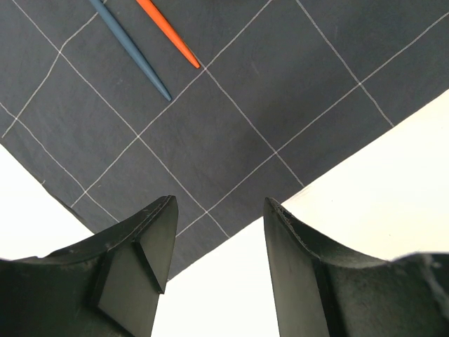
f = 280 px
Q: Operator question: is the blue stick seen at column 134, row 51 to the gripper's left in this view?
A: Yes
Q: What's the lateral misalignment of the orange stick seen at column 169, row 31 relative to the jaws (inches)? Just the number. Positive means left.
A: 1.8
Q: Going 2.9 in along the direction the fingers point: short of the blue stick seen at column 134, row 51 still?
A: Yes
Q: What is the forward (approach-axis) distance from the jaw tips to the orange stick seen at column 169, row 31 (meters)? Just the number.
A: 0.150
